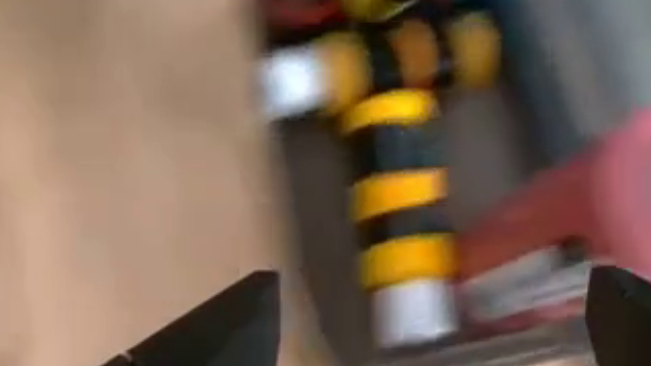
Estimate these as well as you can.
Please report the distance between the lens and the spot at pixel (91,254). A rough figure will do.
27 centimetres.
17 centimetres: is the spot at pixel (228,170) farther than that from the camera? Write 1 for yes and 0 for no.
1
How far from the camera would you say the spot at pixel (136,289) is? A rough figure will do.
27 centimetres.
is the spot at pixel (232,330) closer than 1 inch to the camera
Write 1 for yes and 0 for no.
0
